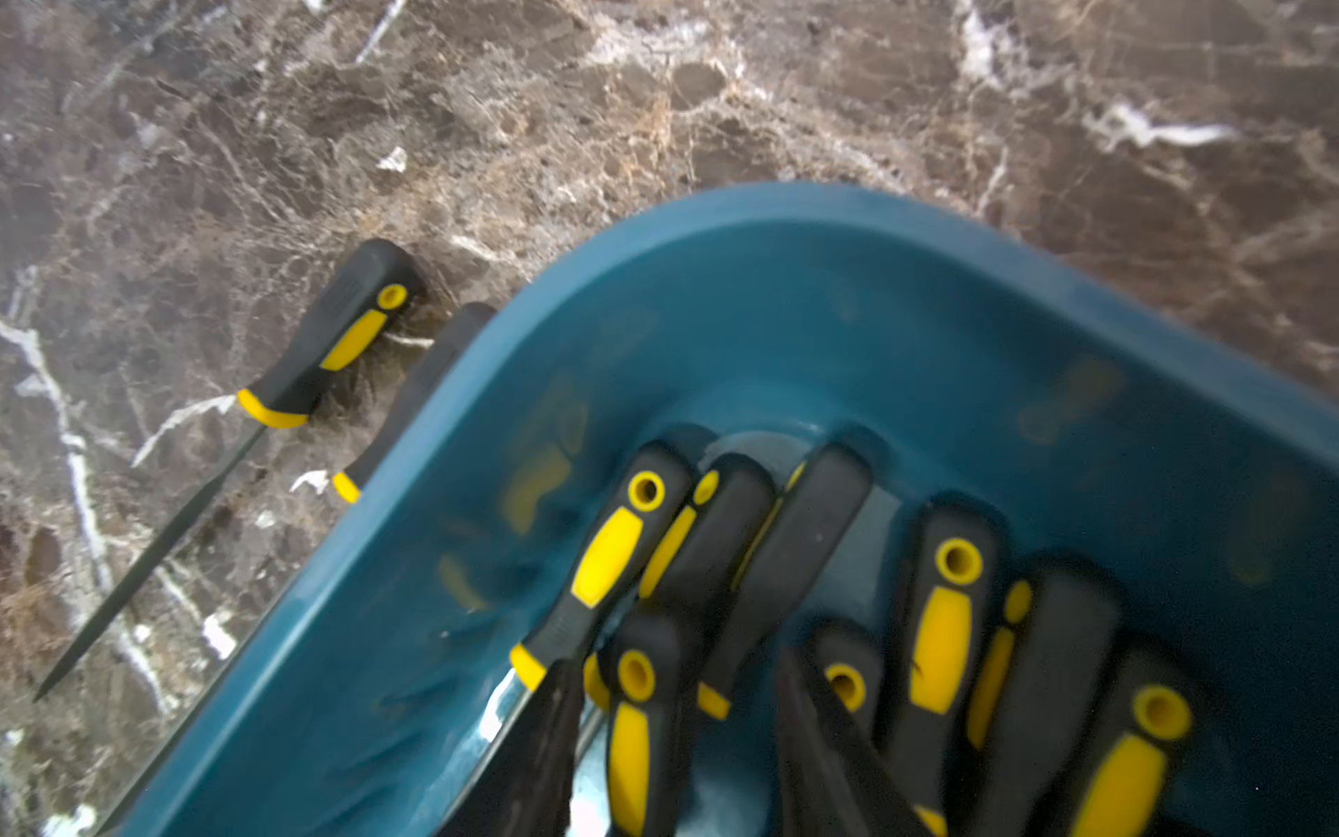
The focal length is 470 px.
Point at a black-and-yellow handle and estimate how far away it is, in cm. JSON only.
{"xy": [379, 280], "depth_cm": 13.2}
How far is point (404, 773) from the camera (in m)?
0.11
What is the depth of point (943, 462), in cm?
10.0
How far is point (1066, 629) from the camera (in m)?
0.09
